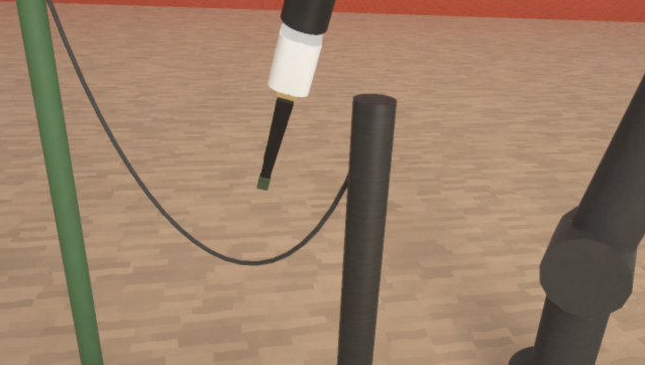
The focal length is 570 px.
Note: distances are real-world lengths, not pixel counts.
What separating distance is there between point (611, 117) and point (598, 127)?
0.137 m

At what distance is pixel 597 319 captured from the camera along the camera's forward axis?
0.510 m

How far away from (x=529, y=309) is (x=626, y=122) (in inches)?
14.13

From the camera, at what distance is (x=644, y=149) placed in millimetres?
439

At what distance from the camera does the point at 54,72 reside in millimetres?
422

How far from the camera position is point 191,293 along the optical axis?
0.750m

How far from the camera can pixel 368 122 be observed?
289 mm

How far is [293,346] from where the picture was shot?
659mm

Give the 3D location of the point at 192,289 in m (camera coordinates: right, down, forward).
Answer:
(-0.170, 0.141, 0.758)

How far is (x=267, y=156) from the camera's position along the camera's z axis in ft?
2.037

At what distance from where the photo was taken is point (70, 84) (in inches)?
65.98

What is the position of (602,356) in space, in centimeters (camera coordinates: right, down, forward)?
(33.1, 20.6, 65.4)

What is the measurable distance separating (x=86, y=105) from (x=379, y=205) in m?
1.358

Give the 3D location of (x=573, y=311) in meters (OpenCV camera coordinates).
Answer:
(0.226, 0.116, 0.499)

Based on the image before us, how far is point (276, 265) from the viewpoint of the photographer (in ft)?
2.687

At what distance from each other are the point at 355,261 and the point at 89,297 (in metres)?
0.284
